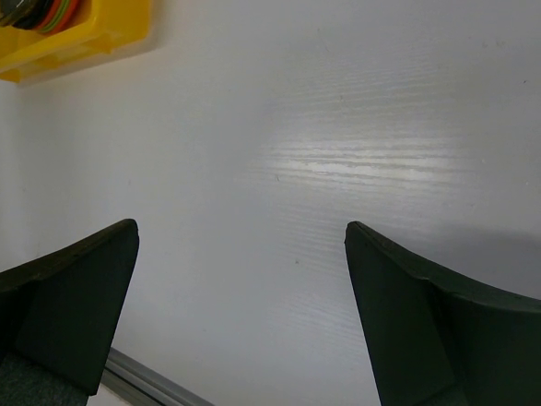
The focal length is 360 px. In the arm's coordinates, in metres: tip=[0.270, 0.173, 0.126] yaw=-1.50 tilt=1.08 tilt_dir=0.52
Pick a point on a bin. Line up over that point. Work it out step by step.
Bin: pixel (117, 18)
Spot straight below the gripper: (351, 219)
Error right in the image ≈ -0.200 m
Error up in the image ≈ 0.175 m
Image right, in the arm's axes = (cos(yaw), sin(yaw)) = (cos(-1.50), sin(-1.50)) = (0.071, -0.997)
Image up, in the arm's axes = (-sin(yaw), cos(yaw)) = (0.997, 0.071)
Move = error right × image right + error up × image up = -0.200 × (0.071, -0.997) + 0.175 × (0.997, 0.071) = (0.160, 0.212) m
New position = tip + move = (0.270, 0.173) + (0.160, 0.212) = (0.430, 0.385) m
Distance to move = √(0.160² + 0.212²) = 0.266 m
Lined up before moving (within 0.02 m)? 0.266 ≥ 0.02, so no
